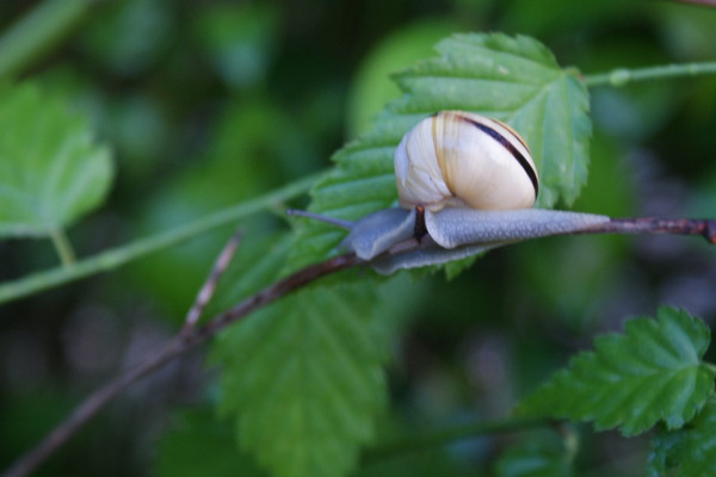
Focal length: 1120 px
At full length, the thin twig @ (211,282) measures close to 1.9 cm.
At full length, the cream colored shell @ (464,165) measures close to 2.0 cm.
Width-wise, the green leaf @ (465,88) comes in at 2.8 cm.
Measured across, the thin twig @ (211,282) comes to 0.2 cm.
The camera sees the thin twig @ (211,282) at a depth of 18.4 cm.
